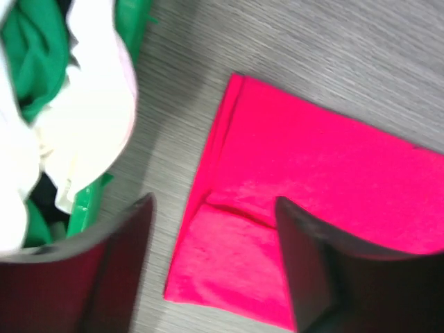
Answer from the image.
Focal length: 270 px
how far away is the green plastic crate at (85, 209) from the camera in this shot
(a) 17.7 cm (b) 10.5 cm
(a) 17.7 cm
Which side would I find the green plastic crate at (85, 209) on relative to my fingers, left or right?
(a) right (b) left
(b) left
